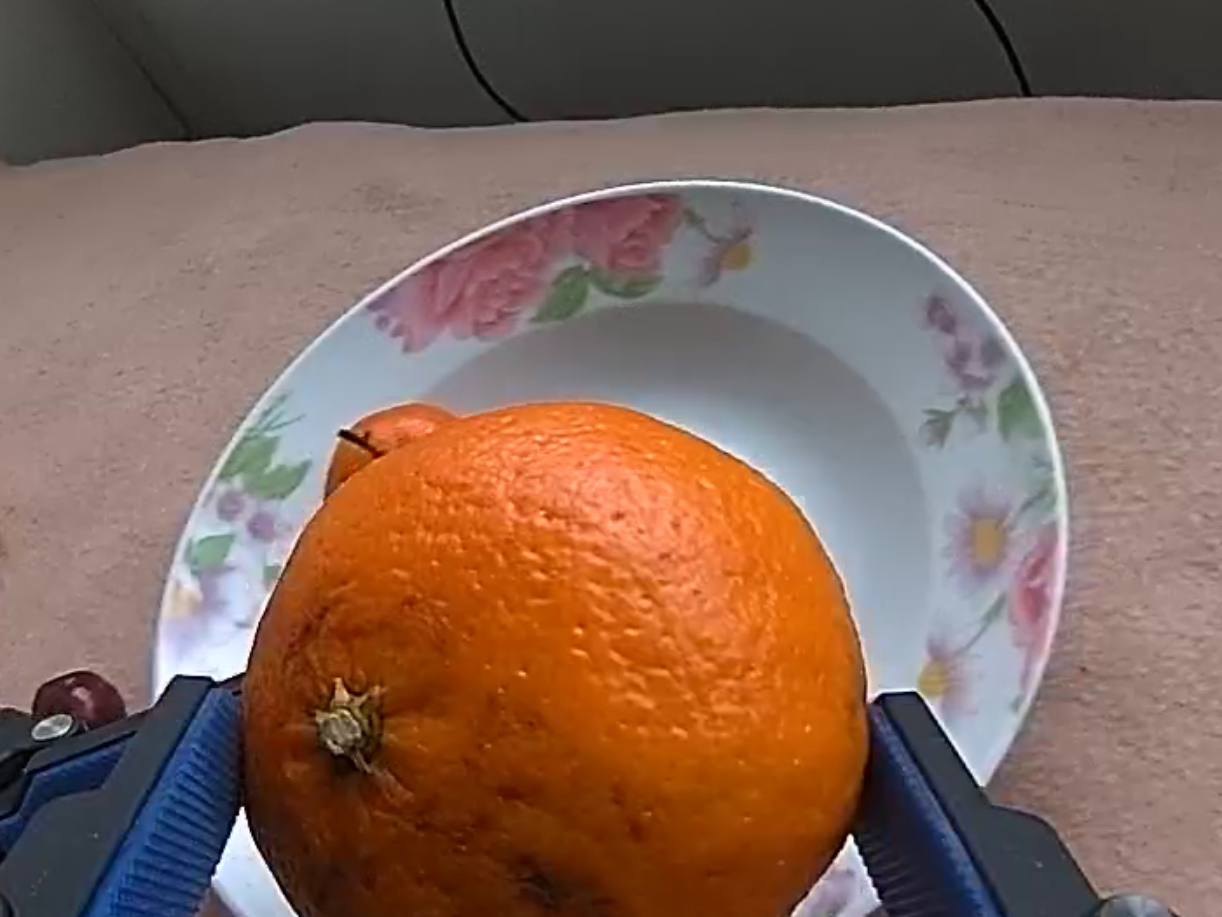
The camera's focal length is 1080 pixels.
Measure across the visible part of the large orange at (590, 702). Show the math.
Actual size ≈ 6.5 cm
Edge pixels: (245, 709), (863, 697)
Size in the image = √((863 − 245)² + (709 − 697)²) = 618 px
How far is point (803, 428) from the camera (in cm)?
21.1
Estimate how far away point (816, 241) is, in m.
0.21
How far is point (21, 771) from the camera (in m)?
0.13
